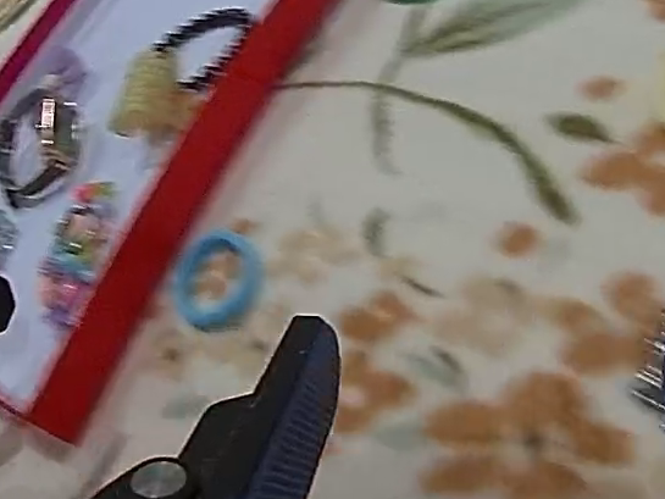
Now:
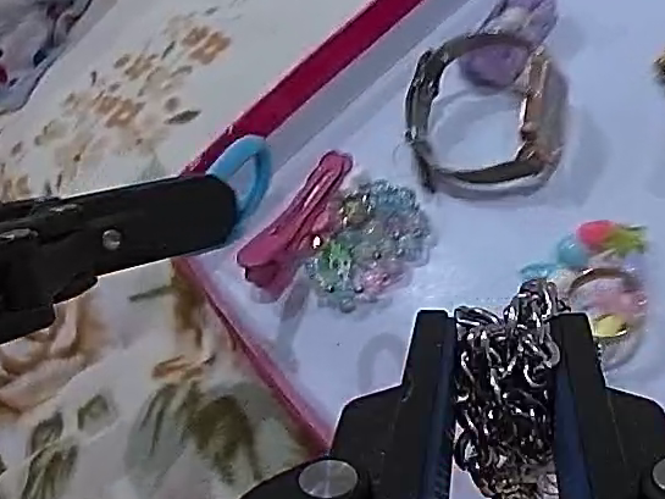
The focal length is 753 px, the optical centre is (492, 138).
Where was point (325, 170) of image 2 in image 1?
out of view
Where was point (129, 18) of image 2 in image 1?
out of view
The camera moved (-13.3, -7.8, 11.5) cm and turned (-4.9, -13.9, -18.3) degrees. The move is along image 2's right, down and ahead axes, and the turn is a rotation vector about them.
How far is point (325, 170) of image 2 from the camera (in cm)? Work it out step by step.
In image 1: out of view, so can't triangulate
Depth ≈ 27.4 cm
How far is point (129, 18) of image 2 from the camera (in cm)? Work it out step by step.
In image 1: out of view, so can't triangulate
Depth ≈ 50.5 cm
